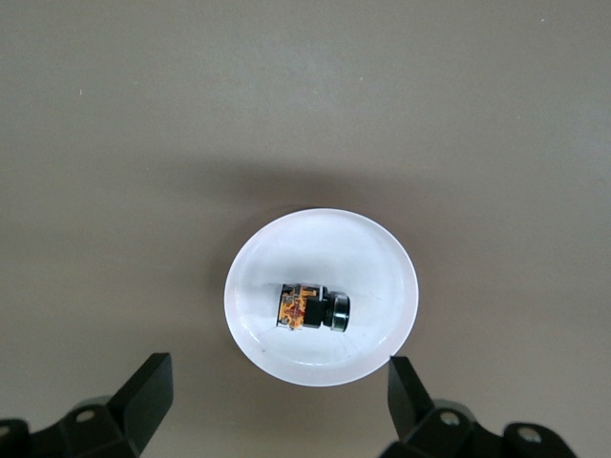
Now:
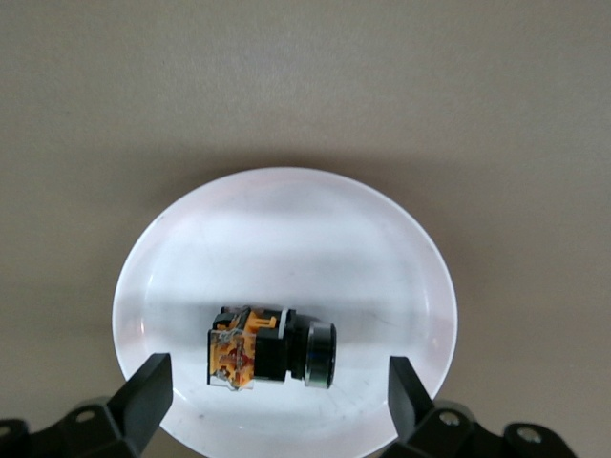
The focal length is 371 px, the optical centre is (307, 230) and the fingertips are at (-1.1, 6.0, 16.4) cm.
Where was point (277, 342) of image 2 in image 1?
[318, 303]
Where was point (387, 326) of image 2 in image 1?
[378, 301]
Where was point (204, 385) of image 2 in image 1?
[274, 326]
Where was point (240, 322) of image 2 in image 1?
[296, 292]
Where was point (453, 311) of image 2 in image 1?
[416, 295]
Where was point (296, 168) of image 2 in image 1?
[335, 209]
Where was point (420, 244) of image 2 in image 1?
[400, 253]
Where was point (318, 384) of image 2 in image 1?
[338, 329]
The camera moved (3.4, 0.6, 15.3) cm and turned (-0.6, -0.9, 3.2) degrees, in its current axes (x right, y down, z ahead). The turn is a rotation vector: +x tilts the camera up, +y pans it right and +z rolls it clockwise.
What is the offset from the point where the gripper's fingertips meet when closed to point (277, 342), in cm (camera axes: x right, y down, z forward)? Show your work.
Match in image 1: (318, 303)
Lens distortion: small
Without the rotation = (318, 303) rotated by (0.6, 0.9, -3.2) degrees = (328, 298)
Disparity in x = 328 − 277 = 51 px
Pixels from centre = 328 − 307 = 21 px
Depth = (focal length × move right − pixels from centre × move ahead) / disparity = (371 × 3.4 − 21 × 15.3) / 51 = (1261.4 − 321.3) / 51 = 940.1 / 51 = 18.4 cm
Right of the camera = (x − centre x) × depth / focal length = (277 − 307) × 18.4 / 371 = -1.5 cm
Down from the camera = (y − centre y) × depth / focal length = (342 − 230) × 18.4 / 371 = 5.6 cm
From the fingertips = (right, down, depth) − fingertips = (-1.5, 5.6, 18.4) − (-1.1, 6.0, 16.4) = (-0.4, -0.4, 2.0) cm
If I closed now, would that point be between the fingertips? no
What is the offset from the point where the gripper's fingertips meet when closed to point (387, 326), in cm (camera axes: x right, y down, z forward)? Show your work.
Match in image 1: (378, 301)
Lens distortion: small
Without the rotation = (378, 301) rotated by (0.6, 0.9, -3.2) degrees = (388, 293)
Disparity in y = 293 − 326 = -33 px
Pixels from centre = 293 − 230 = 63 px
Depth = (focal length × move down − pixels from centre × move ahead) / disparity = (371 × 0.6 − 63 × 15.3) / (-33) = (222.6 − 963.9) / (-33) = -741.3 / (-33) = 22.5 cm
Right of the camera = (x − centre x) × depth / focal length = (387 − 307) × 22.5 / 371 = 4.9 cm
Down from the camera = (y − centre y) × depth / focal length = (326 − 230) × 22.5 / 371 = 5.8 cm
From the fingertips = (right, down, depth) − fingertips = (4.9, 5.8, 22.5) − (-1.1, 6.0, 16.4) = (6.0, -0.2, 6.1) cm
If I closed now, would that point be between the fingertips? no
